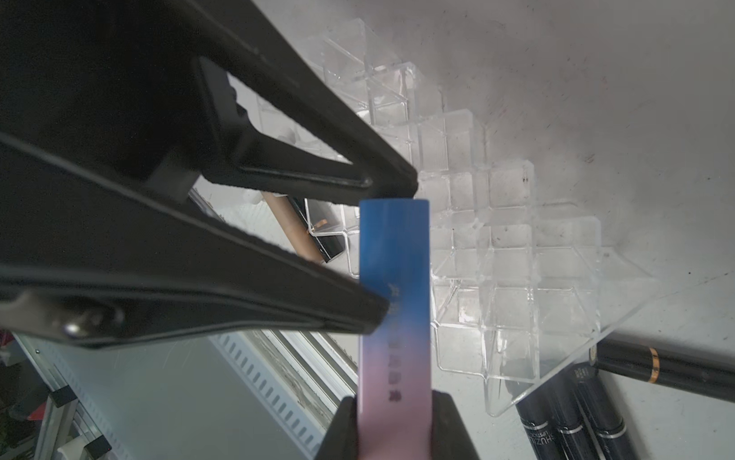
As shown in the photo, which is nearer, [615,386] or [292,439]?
[615,386]

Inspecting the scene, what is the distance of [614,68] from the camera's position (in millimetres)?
172

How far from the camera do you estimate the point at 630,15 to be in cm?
16.5

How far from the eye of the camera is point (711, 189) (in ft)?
0.530

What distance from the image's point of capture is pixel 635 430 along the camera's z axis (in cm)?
19.6

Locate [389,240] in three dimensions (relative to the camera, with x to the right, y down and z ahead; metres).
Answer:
(0.007, 0.003, 0.085)

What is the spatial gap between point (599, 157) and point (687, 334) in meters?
0.116

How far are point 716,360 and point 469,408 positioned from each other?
16.0cm

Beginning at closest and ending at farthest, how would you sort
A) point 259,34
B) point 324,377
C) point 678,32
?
point 259,34 < point 678,32 < point 324,377

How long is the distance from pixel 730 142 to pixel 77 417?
2.964 ft

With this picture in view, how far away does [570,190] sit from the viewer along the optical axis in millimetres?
191

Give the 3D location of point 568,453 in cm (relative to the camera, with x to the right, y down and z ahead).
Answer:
(14.1, 14.6, 20.3)

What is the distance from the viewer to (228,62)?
0.066m

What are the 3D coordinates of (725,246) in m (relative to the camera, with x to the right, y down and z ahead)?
(0.204, 0.008, 0.162)

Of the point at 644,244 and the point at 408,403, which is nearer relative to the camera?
the point at 408,403

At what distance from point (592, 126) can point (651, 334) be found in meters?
0.129

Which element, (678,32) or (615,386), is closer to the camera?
(678,32)

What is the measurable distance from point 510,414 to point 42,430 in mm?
807

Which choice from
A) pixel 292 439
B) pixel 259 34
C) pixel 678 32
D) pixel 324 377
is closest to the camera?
pixel 259 34

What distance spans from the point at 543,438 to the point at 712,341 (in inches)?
4.60

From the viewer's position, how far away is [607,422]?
188 mm

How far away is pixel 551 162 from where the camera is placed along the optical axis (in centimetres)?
19.3

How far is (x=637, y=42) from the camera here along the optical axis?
166 mm
